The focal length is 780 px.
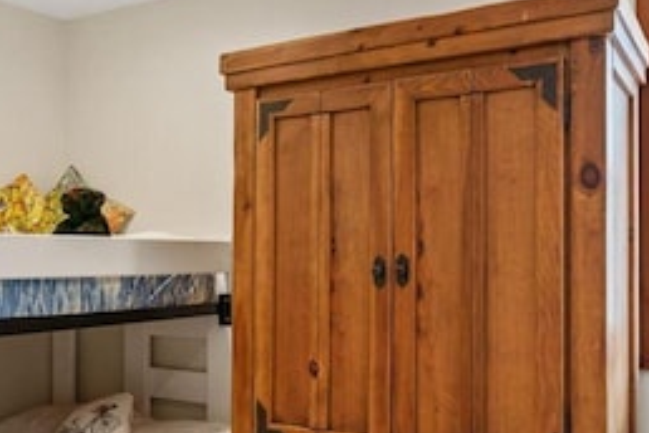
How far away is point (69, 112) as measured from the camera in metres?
3.58

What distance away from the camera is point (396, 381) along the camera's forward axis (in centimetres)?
206

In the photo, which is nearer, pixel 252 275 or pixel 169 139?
pixel 252 275

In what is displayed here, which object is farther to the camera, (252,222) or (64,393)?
(64,393)

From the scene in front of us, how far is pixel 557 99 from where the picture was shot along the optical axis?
1.90 m

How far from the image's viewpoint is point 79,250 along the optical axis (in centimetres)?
222

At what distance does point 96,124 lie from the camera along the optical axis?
3.48 m

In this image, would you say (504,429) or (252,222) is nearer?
(504,429)

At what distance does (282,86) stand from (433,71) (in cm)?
46

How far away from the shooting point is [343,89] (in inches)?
85.8

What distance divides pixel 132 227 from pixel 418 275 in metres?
1.68

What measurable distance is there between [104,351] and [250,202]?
1.44 metres

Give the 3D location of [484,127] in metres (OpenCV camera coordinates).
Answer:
(0.39, -0.22, 1.99)

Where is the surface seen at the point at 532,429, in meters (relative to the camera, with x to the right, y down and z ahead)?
(0.49, 0.51, 1.89)

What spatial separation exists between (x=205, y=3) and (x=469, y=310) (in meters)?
1.86

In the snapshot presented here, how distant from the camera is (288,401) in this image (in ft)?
7.28

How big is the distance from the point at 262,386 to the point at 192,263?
0.60 metres

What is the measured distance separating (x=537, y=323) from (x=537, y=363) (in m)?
0.10

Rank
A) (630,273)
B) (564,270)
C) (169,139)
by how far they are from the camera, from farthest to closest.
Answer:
(169,139)
(630,273)
(564,270)

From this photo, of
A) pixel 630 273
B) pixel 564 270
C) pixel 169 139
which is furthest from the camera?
pixel 169 139

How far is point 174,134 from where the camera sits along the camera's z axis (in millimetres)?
3248

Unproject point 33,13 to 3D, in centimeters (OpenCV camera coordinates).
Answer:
(-130, -90, 345)

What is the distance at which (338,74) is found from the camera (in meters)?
2.18
